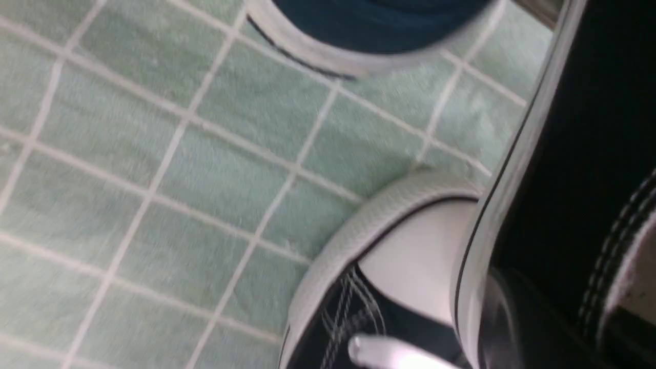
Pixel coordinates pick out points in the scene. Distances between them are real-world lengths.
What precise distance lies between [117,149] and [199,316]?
7.8cm

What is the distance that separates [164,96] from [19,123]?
5.2cm

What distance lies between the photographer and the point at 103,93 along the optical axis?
17.7cm

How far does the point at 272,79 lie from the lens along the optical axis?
192 mm

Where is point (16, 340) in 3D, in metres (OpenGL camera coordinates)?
(-0.125, -0.061, -0.186)

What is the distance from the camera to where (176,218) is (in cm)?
19.0

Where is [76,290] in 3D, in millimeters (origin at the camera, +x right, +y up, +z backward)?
(-100, -41, -186)

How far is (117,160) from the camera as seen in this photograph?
18.2 cm

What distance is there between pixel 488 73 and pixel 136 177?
16.0cm

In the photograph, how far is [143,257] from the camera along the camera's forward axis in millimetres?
189

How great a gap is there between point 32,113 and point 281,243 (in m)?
0.108

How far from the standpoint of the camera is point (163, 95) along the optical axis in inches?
7.18

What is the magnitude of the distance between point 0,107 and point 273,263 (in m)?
0.119

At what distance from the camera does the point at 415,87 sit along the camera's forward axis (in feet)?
0.681

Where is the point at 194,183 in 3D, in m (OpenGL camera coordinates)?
(-0.055, 0.002, -0.190)

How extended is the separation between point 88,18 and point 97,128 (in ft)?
0.132

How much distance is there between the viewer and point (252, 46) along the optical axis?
18.8 centimetres

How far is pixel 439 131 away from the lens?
0.702 feet

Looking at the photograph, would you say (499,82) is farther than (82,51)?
Yes
